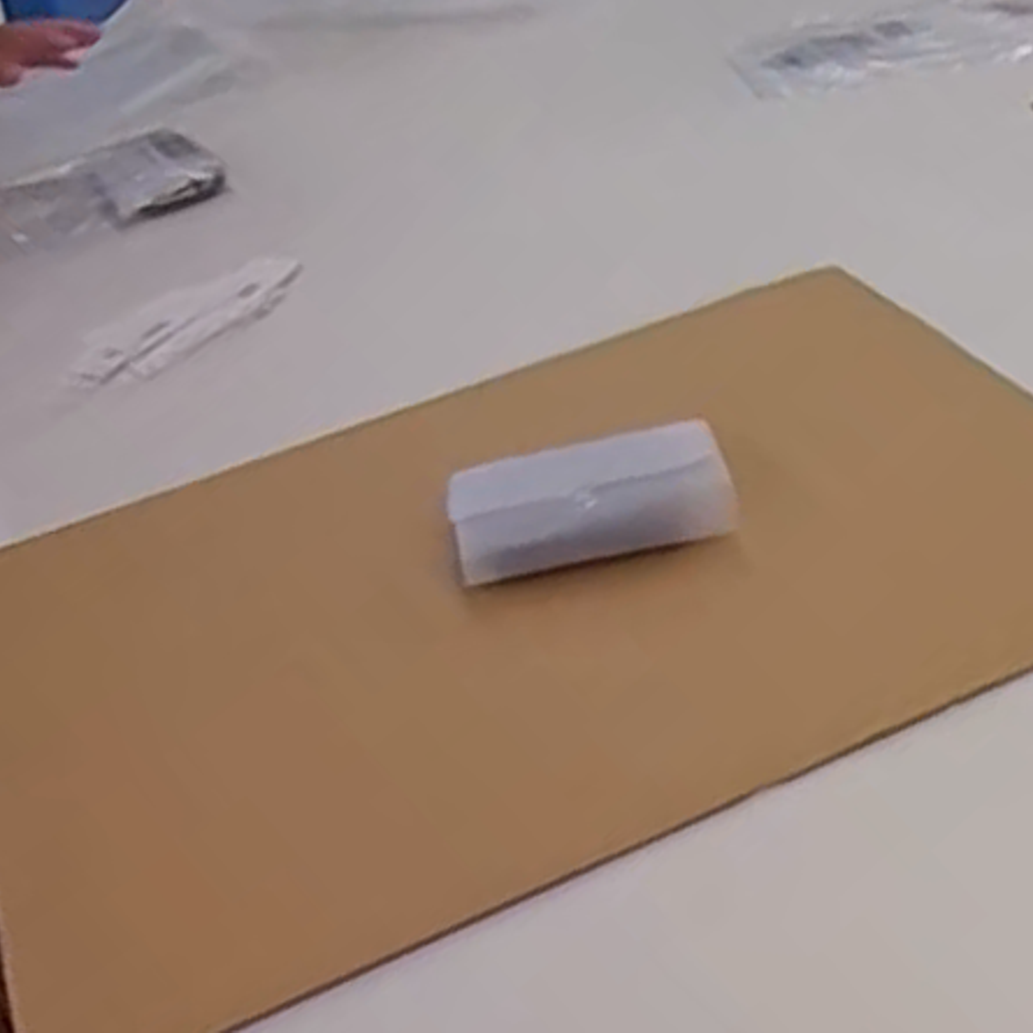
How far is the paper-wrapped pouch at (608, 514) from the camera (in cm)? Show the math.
Edge pixels: (452, 532), (731, 474)
Actual size ≈ 14.4 cm
Apparent size = sqrt((731 - 452)^2 + (532 - 474)^2) = 285 px
Focal length ≈ 1490 px
Depth = focal length * actual size / apparent size = 1490 * 14.4 / 285 = 75.3 cm
